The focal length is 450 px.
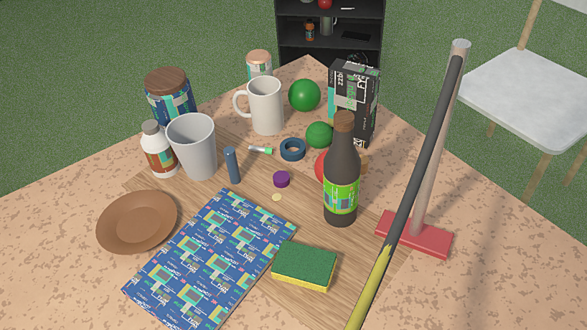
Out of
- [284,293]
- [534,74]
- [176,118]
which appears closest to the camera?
[284,293]

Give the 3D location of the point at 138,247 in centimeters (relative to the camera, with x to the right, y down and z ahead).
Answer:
(-26.2, 14.0, 76.1)

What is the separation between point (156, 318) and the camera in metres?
0.685

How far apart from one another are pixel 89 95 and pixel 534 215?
2.277 meters

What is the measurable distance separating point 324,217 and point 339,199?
81mm

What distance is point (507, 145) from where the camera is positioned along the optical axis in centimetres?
199.4

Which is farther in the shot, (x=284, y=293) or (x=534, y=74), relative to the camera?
(x=534, y=74)

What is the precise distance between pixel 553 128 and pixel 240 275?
1.183m

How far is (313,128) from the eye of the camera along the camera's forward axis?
881 mm

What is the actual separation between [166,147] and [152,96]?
0.343ft

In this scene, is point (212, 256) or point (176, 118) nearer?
point (212, 256)

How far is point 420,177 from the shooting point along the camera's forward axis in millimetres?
490

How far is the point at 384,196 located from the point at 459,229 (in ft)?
0.462

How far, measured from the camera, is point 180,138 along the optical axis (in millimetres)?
859

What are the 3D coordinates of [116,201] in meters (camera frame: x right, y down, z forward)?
(-0.326, 0.068, 0.829)

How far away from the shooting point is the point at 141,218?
0.814m

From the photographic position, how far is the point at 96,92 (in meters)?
2.429

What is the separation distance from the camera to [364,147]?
90.7 centimetres

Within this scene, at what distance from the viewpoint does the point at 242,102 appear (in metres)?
1.034

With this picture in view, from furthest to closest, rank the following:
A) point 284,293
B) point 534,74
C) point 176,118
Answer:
point 534,74 > point 176,118 > point 284,293

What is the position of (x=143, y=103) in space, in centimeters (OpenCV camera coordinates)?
(-78.0, -32.0, 233.9)

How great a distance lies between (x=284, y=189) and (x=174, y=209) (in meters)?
0.204
